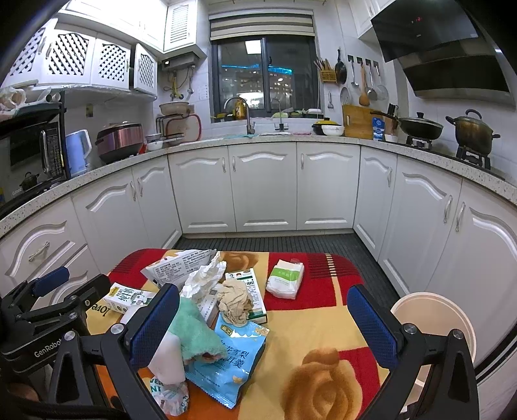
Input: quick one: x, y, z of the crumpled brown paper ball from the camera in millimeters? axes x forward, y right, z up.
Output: (246, -31, -92)
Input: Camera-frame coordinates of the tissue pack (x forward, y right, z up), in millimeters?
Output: (343, 47, -88)
